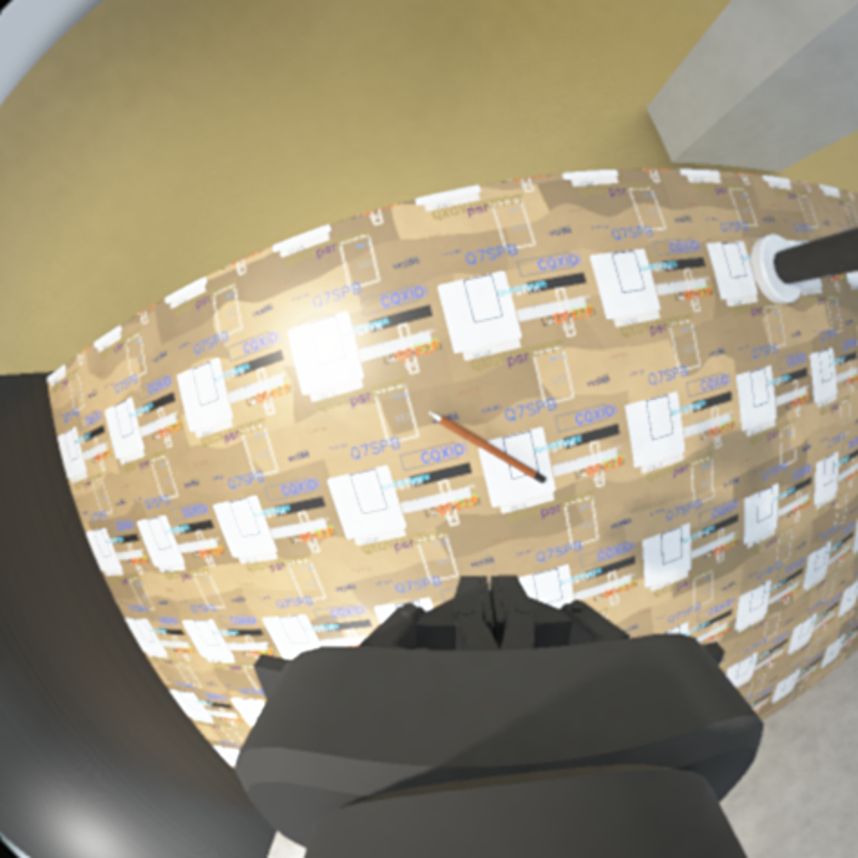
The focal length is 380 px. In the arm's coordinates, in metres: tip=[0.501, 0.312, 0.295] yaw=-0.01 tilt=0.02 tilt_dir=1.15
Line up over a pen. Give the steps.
Pen: pixel (489, 448)
Going straight down, the gripper lands at: (466, 449)
Offset right in the image ≈ 0.022 m
Offset up in the image ≈ 0.003 m
Image right, in the arm's axes = (cos(yaw), sin(yaw)) = (cos(-0.01), sin(-0.01)) = (1.000, -0.010)
Image up, in the arm's axes = (-sin(yaw), cos(yaw)) = (0.010, 1.000)
Move = offset right * image right + offset up * image up = 0.022 * (1.000, -0.010) + 0.003 * (0.010, 1.000) = (0.022, 0.003) m
New position = tip + move = (0.501, 0.312) + (0.022, 0.003) = (0.523, 0.315) m
Length of the move = sqrt(0.022^2 + 0.003^2) = 0.022 m
Already lined up (within 0.02 m)? 0.022 >= 0.02, so no
